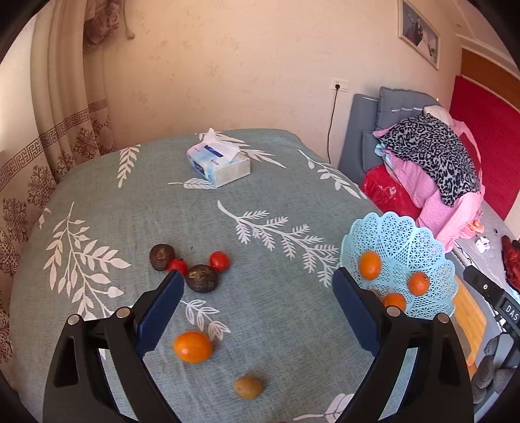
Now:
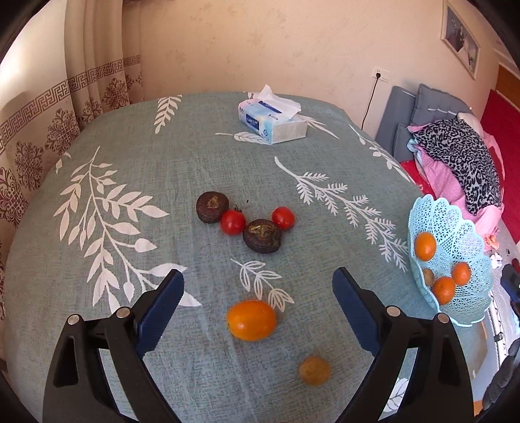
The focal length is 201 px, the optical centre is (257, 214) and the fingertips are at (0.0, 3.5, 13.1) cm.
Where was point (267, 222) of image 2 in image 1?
[203, 267]
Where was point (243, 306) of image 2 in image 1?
[183, 337]
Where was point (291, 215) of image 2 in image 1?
[225, 258]
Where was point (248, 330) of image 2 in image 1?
[191, 355]
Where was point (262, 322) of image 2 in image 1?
[202, 349]
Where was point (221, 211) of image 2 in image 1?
[168, 261]
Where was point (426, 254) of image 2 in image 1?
[371, 273]
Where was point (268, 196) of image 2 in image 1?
[209, 240]
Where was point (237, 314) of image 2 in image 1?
[181, 342]
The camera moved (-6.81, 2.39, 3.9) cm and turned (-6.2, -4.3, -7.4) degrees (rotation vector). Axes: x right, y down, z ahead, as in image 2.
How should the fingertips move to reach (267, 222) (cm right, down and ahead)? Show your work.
Same point in image 1: (203, 267)
Lens distortion: too large to triangulate
Depth by eye ≈ 21.4 cm
Right of the camera = (x − centre x) × depth ÷ focal length = (267 − 257) × 21.4 ÷ 201 = 1.1 cm
Down from the camera = (y − centre y) × depth ÷ focal length = (222 − 214) × 21.4 ÷ 201 = 0.9 cm
Offset = (right, down, depth) − fingertips = (1.1, 0.9, 21.4) − (0.0, 3.5, 13.1) = (1.1, -2.6, 8.3) cm
Would the fingertips close on that exact spot? no
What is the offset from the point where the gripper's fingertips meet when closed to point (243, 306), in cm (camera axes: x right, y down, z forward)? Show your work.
Same point in image 1: (183, 337)
Lens distortion: too large to triangulate
Depth by eye ≈ 15.0 cm
Right of the camera ≈ -1.2 cm
Down from the camera ≈ 7.4 cm
Offset = (right, down, depth) − fingertips = (-1.2, 7.4, 15.0) − (0.0, 3.5, 13.1) = (-1.2, 3.9, 1.9) cm
Would the fingertips close on that exact spot? no
